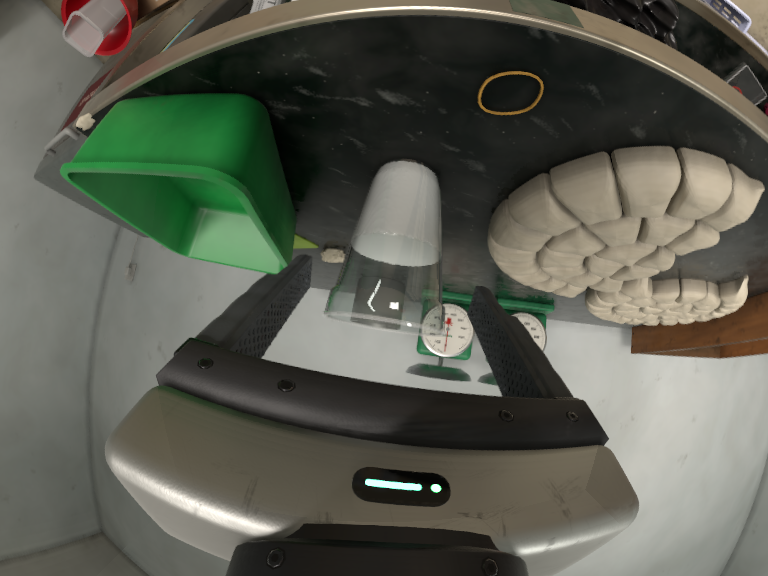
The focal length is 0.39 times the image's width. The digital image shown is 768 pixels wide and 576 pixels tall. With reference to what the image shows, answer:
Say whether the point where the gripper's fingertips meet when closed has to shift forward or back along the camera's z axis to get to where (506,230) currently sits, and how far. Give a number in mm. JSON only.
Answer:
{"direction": "forward", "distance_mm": 38}

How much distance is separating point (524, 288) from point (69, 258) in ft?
6.175

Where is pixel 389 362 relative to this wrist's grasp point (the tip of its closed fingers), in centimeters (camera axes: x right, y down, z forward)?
(1.0, 21.6, 63.3)

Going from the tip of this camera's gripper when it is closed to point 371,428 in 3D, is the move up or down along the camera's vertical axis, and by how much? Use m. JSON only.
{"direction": "down", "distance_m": 0.033}

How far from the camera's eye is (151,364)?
0.969 meters

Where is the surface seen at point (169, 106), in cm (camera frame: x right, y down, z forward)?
(-14.7, -12.5, 14.0)

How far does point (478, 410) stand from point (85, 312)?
1.876 meters

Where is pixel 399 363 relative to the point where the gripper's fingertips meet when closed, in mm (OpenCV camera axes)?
(39, 218, 628)

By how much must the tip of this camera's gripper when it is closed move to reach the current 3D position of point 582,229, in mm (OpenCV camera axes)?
(163, -48, 4)

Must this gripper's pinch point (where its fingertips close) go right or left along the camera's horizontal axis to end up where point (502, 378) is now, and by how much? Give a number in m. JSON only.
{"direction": "right", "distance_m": 0.052}

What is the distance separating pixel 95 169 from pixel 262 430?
0.203m

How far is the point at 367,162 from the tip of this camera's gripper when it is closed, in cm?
10.4

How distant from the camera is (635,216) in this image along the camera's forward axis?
158 millimetres

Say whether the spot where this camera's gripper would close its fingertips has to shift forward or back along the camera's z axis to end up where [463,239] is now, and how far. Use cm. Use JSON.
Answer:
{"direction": "forward", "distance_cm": 14.0}

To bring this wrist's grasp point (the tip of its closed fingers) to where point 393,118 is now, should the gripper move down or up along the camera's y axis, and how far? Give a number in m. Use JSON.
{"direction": "up", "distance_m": 0.109}

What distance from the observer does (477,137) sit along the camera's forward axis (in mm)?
174

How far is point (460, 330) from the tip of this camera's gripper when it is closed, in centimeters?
44.9

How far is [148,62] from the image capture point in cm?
13.3

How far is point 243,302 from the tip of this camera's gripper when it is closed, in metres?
0.109

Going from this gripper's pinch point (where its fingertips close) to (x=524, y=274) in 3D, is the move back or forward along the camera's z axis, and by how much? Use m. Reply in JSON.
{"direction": "forward", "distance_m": 0.125}
